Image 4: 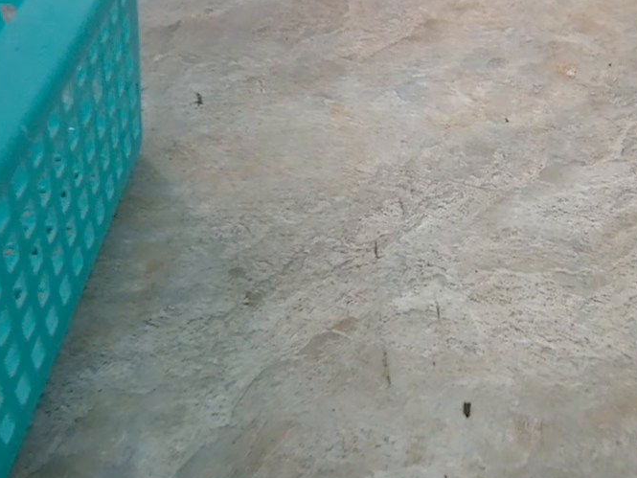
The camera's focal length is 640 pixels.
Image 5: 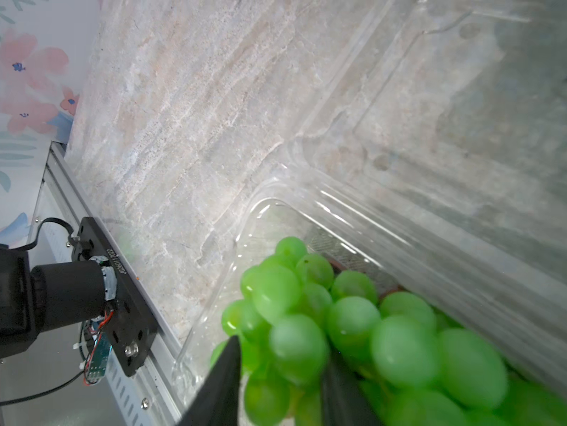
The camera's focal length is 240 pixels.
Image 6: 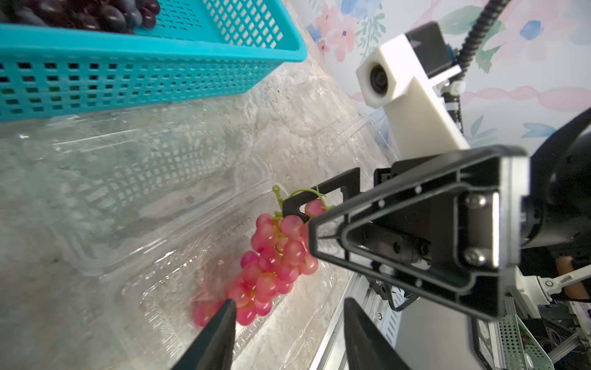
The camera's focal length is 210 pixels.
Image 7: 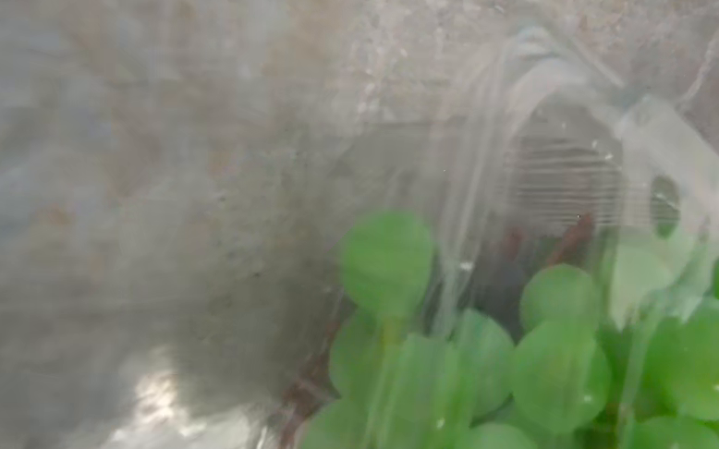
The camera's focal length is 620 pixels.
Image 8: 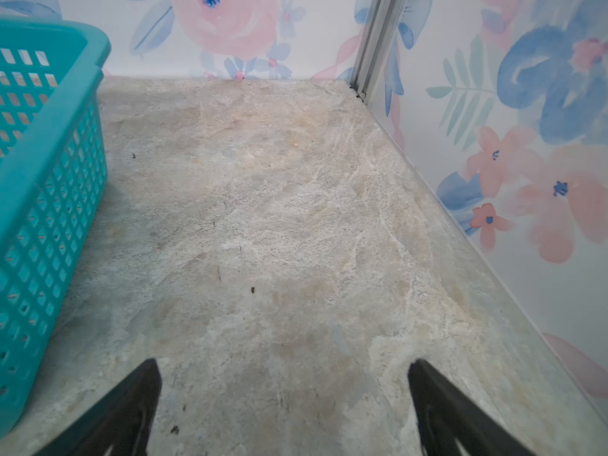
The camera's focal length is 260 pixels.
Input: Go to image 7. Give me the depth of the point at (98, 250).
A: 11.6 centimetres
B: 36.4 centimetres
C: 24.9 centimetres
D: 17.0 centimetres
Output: A
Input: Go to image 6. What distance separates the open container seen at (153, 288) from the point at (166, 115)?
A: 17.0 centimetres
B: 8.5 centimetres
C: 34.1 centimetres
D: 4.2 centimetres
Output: A
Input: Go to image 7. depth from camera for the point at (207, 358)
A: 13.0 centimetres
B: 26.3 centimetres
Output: A
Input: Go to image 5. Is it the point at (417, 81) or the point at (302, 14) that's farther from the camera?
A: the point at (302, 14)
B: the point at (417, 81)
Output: A
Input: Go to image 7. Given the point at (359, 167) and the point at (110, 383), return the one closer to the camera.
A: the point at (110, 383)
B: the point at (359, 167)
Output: A
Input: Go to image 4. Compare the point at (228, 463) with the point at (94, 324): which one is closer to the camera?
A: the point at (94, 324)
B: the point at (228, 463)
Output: B
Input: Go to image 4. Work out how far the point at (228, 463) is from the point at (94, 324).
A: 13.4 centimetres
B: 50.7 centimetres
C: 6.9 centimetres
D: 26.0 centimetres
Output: C
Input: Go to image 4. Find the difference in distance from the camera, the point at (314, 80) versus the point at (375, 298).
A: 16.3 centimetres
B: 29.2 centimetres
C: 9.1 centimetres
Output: C
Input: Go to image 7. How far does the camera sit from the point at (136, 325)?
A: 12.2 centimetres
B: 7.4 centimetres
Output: A
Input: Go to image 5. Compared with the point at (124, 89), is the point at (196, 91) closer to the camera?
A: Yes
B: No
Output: A
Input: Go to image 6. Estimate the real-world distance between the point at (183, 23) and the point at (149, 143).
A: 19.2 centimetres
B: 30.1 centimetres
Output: A
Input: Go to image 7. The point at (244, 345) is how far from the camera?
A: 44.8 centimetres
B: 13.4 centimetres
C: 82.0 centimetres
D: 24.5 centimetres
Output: B
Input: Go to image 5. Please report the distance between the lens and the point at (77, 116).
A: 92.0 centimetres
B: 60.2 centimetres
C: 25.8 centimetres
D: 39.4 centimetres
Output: D
